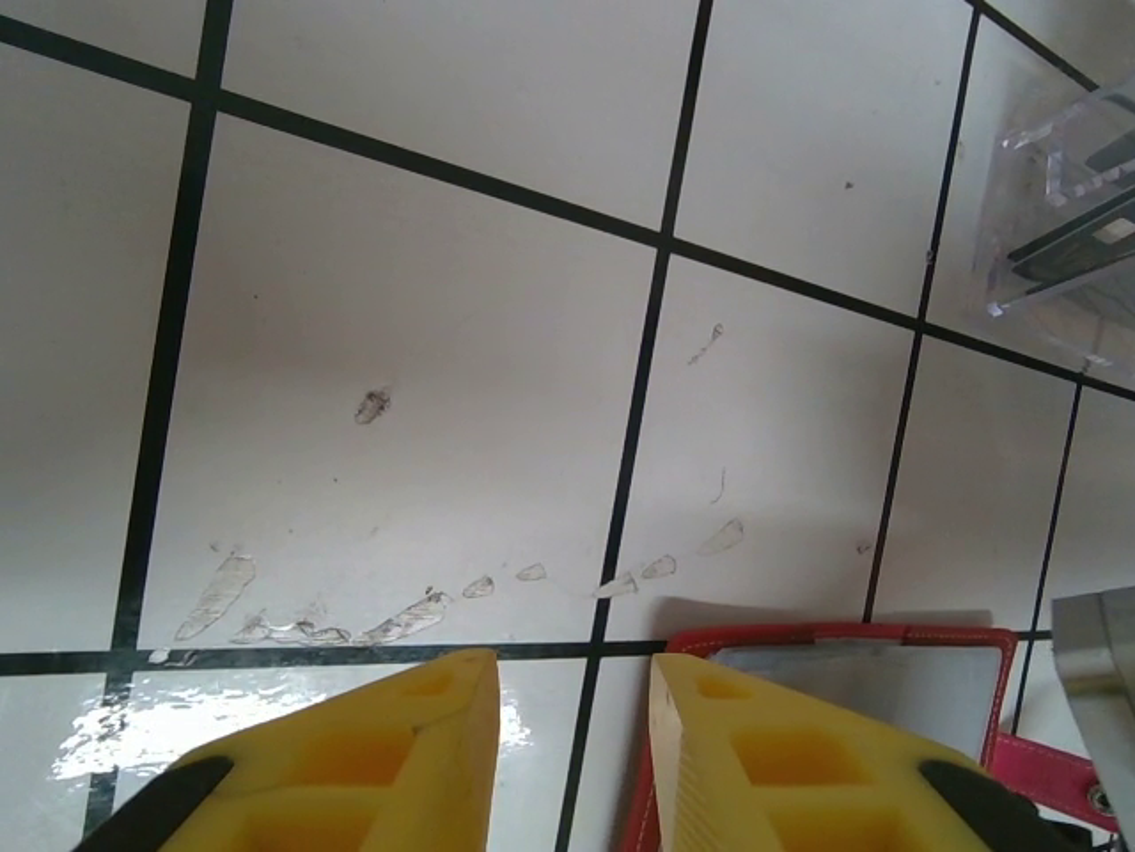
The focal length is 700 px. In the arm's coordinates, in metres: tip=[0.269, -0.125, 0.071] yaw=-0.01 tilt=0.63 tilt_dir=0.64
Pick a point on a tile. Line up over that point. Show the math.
Tile: at (408, 613)
Spot straight below the gripper: (423, 568)
Gap right in the picture ~ -0.003 m
Gap up in the picture ~ -0.010 m
Picture right, in the arm's axes = (cos(yaw), sin(yaw)) = (cos(-0.01), sin(-0.01)) = (1.000, -0.010)
Picture up, in the arm's axes = (-sin(yaw), cos(yaw)) = (0.010, 1.000)
Move = gap right * picture right + gap up * picture up = -0.003 * (1.000, -0.010) + (-0.010) * (0.010, 1.000) = (-0.003, -0.010) m
Goal = tip + move = (0.269, -0.125) + (-0.003, -0.010) = (0.266, -0.135) m
Length of the move = sqrt((-0.003)**2 + (-0.010)**2) = 0.010 m
Lined up already (within 0.02 m)? 0.010 < 0.02, so yes
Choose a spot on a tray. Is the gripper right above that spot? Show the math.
Tray: at (1064, 196)
Spot straight below the gripper: (423, 568)
Gap right in the picture ~ 0.193 m
Gap up in the picture ~ 0.092 m
Picture right, in the arm's axes = (cos(yaw), sin(yaw)) = (cos(-0.01), sin(-0.01)) = (1.000, -0.010)
Picture up, in the arm's axes = (-sin(yaw), cos(yaw)) = (0.010, 1.000)
Move = gap right * picture right + gap up * picture up = 0.193 * (1.000, -0.010) + 0.092 * (0.010, 1.000) = (0.194, 0.090) m
Goal = tip + move = (0.269, -0.125) + (0.194, 0.090) = (0.463, -0.035) m
Length of the move = sqrt(0.194**2 + 0.090**2) = 0.214 m
Lined up (within 0.02 m)? 0.214 >= 0.02, so no
